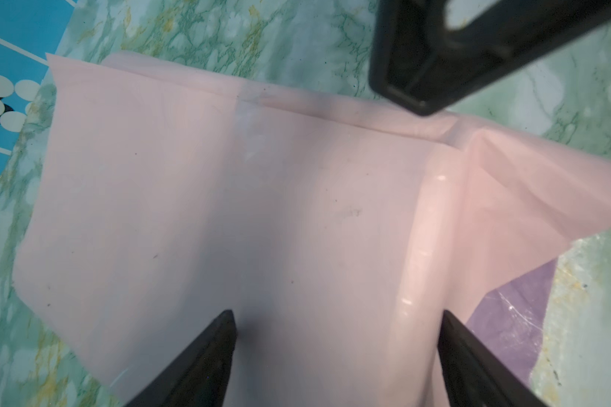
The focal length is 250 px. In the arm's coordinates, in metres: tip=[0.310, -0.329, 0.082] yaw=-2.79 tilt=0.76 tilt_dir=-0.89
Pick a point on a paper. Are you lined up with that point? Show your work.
Paper: pixel (339, 217)
Where the gripper would land if it went straight down: (331, 324)
Gap right in the image ≈ 0.007 m
Gap up in the image ≈ 0.036 m
Image right, in the arm's axes = (cos(yaw), sin(yaw)) = (cos(-2.79), sin(-2.79)) = (-0.939, -0.344)
Image up, in the arm's axes = (-sin(yaw), cos(yaw)) = (0.344, -0.939)
Move = gap right * image right + gap up * image up = 0.007 * (-0.939, -0.344) + 0.036 * (0.344, -0.939) = (0.006, -0.036) m
Target = tip + move = (0.310, -0.329) + (0.006, -0.036) = (0.316, -0.365) m
Distance to move = sqrt(0.006^2 + (-0.036)^2) = 0.036 m
Lined up (within 0.02 m)? 0.036 >= 0.02, so no
